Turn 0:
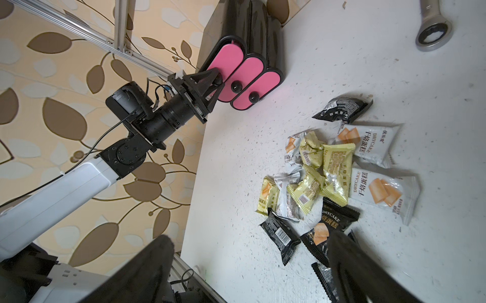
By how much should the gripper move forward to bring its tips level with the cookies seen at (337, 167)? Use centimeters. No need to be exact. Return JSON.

{"estimate_cm": 16}

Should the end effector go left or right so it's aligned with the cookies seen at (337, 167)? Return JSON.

{"estimate": "right"}

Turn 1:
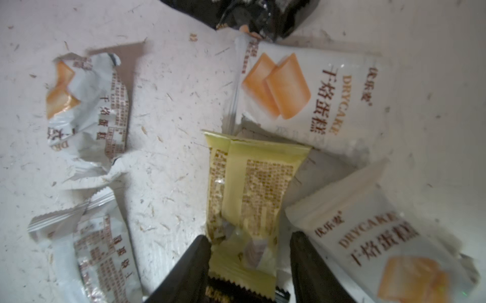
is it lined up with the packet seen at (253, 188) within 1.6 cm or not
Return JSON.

{"estimate": false}

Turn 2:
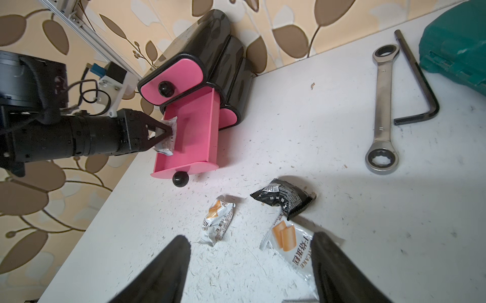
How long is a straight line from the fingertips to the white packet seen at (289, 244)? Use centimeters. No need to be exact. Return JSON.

{"estimate_cm": 13}

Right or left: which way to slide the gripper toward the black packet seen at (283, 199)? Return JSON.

{"estimate": "right"}

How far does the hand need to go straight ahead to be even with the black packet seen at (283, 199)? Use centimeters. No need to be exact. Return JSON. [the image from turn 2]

{"estimate_cm": 12}

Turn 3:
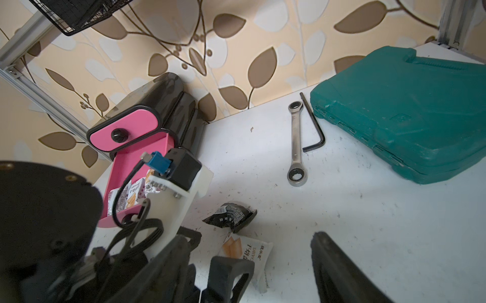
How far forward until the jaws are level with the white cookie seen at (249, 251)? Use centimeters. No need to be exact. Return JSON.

{"estimate_cm": 10}

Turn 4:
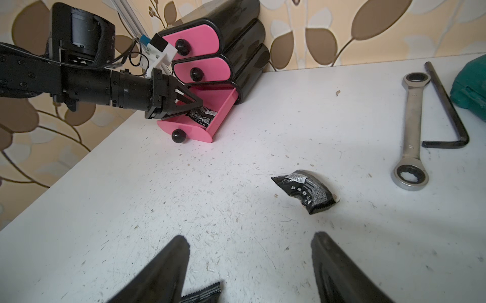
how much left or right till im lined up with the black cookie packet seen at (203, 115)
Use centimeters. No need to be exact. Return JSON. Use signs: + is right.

{"right_cm": -11}

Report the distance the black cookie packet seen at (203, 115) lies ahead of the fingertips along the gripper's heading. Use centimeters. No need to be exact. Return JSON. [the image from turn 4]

{"estimate_cm": 34}

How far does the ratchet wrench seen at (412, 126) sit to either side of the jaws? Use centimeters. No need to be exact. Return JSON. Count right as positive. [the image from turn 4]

{"right_cm": 24}

